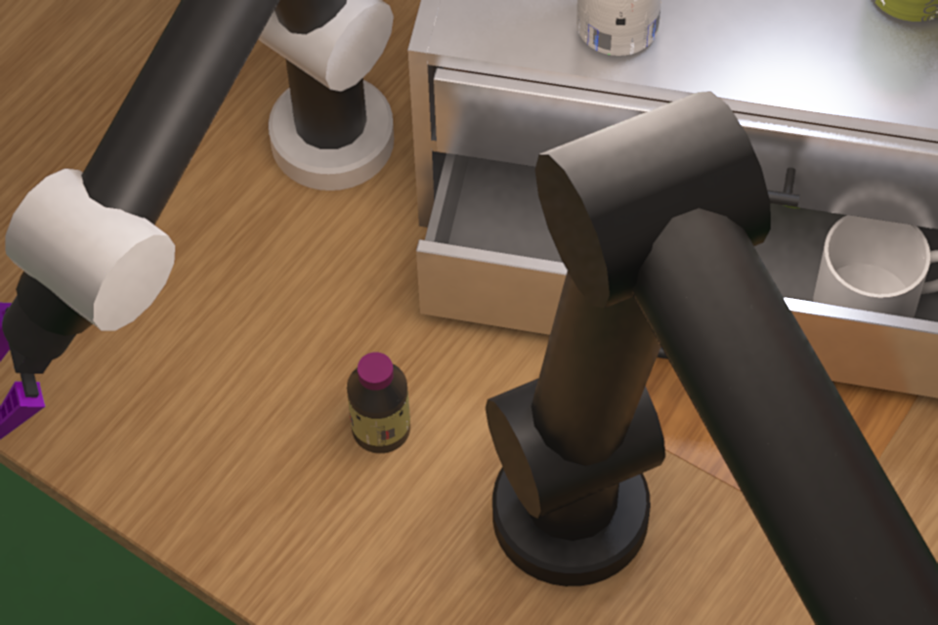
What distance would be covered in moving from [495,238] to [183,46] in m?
0.416

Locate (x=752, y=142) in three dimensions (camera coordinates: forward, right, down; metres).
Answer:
(1.894, 0.236, -0.142)

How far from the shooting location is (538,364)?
6.722 feet

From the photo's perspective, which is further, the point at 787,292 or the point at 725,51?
the point at 787,292

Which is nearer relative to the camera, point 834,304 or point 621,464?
point 621,464

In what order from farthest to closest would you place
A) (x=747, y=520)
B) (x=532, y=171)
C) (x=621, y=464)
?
(x=532, y=171), (x=747, y=520), (x=621, y=464)

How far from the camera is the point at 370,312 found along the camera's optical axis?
208.0 centimetres

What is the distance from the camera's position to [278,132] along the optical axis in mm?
2144

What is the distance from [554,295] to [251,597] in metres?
0.368

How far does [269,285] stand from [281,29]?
24.7 cm

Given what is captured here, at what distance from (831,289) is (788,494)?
0.695 metres

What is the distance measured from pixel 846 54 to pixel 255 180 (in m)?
0.587

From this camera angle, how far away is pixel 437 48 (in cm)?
190.1

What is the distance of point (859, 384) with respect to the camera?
2.010 meters

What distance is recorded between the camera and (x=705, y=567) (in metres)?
1.943

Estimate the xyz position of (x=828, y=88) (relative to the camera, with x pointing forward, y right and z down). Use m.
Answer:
(1.873, 0.295, -0.184)

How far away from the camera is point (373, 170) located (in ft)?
7.043

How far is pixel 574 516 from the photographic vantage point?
73.95 inches

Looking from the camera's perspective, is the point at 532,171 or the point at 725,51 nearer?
the point at 725,51

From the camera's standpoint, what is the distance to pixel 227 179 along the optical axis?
215.9cm

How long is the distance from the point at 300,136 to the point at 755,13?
465 millimetres

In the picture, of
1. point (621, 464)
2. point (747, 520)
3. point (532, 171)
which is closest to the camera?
point (621, 464)

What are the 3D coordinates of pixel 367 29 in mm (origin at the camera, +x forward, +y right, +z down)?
(1998, -89, -248)
